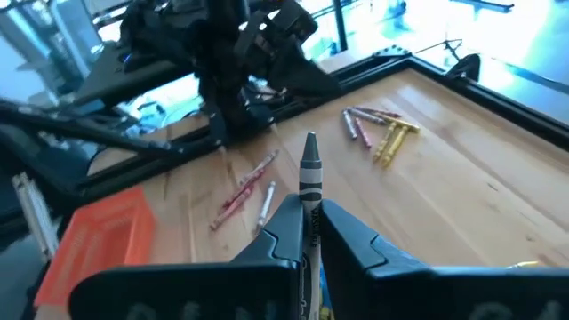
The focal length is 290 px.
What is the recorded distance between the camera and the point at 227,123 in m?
0.552

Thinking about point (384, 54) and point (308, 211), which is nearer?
point (308, 211)

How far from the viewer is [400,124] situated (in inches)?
18.59

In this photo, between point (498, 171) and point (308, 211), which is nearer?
point (308, 211)

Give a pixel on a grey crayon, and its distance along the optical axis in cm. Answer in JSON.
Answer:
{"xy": [309, 169], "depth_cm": 10.6}

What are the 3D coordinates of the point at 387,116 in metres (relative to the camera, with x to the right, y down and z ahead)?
(0.169, -0.077, 0.496)

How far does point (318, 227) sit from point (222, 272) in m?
0.063

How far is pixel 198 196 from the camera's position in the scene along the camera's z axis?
0.487 metres

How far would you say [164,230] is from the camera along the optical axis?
0.449 meters

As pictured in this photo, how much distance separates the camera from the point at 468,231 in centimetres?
32.2

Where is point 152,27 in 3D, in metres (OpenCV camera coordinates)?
(-0.238, -0.233, 0.500)

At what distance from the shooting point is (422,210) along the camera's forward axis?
1.170 ft

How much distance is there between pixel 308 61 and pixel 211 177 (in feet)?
0.902

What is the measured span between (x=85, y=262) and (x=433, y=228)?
479 mm

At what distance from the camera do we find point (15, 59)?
1.950 metres

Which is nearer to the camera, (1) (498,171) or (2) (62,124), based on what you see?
(1) (498,171)

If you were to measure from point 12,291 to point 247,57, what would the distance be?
504mm

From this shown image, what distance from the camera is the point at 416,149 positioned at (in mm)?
430
